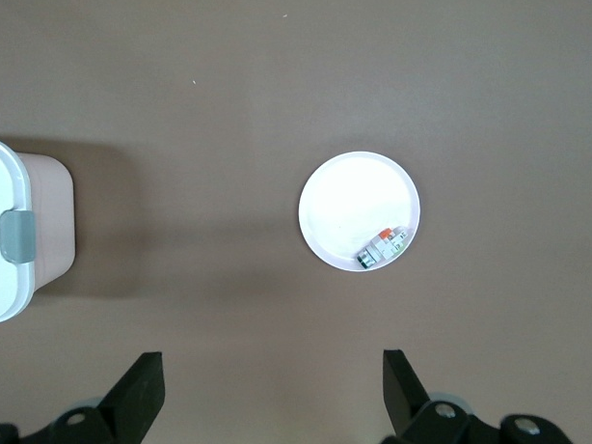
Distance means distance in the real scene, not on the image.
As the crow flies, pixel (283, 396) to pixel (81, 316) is 37 centimetres.
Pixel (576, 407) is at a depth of 62 centimetres.
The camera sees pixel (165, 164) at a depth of 59 centimetres.
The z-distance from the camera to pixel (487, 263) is 59 centimetres.
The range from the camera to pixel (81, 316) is 64 centimetres.
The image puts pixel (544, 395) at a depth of 62 centimetres.
